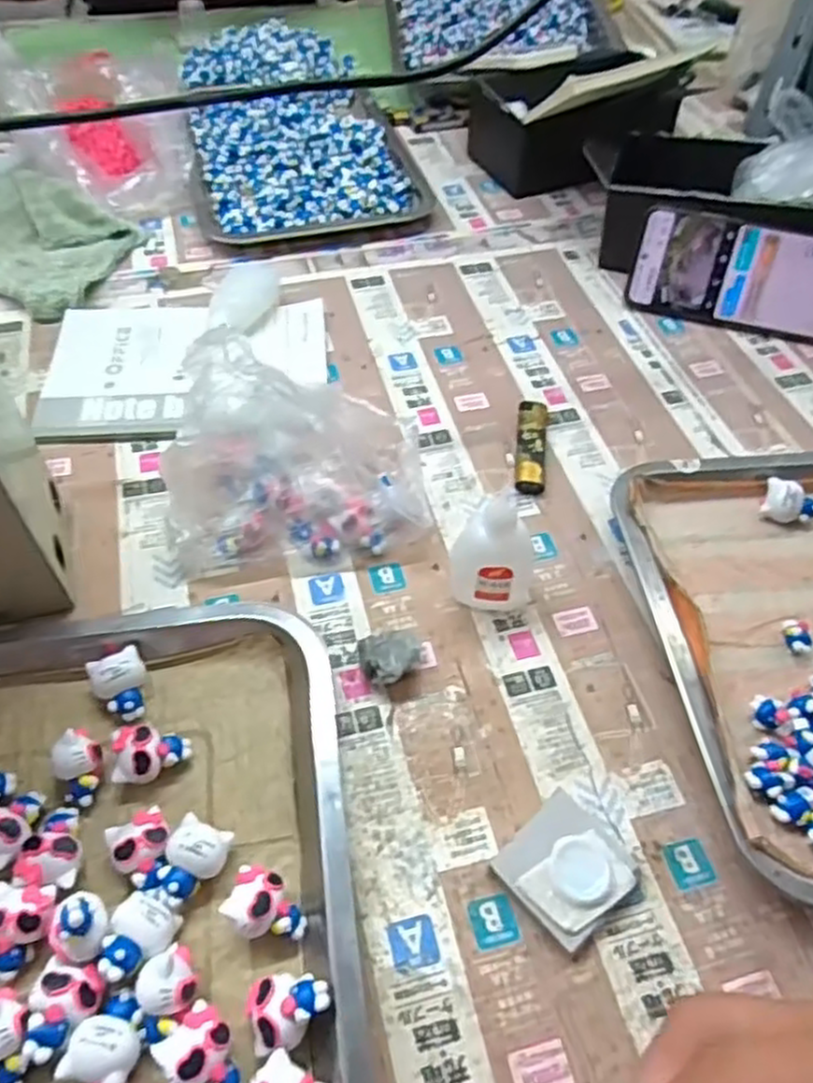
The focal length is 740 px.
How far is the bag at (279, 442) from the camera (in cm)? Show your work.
Edge pixels: (241, 264), (239, 567)
Real size ≈ 17.4 cm
Size in pixels = sqrt((241 - 239)^2 + (567 - 264)^2) = 303 px
Distance from the camera = focal length * real size / size in pixels = 740 * 17.4 / 303 = 42.5 cm
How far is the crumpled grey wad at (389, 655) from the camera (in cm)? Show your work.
Edge pixels: (357, 649), (421, 649)
Real size ≈ 3.4 cm
Size in pixels = 421 - 357 = 64 px
Distance from the camera = focal length * real size / size in pixels = 740 * 3.4 / 64 = 39.3 cm
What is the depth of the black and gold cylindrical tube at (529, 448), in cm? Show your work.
Edge pixels: (533, 401), (528, 496)
Real size ≈ 6.5 cm
Size in pixels = sqrt((533 - 528)^2 + (496 - 401)^2) = 95 px
Distance from the camera = focal length * real size / size in pixels = 740 * 6.5 / 95 = 50.6 cm
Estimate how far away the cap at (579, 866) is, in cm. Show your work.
Edge pixels: (580, 834), (580, 907)
Real size ≈ 3.2 cm
Size in pixels = 907 - 834 = 73 px
Distance from the camera = focal length * real size / size in pixels = 740 * 3.2 / 73 = 32.4 cm
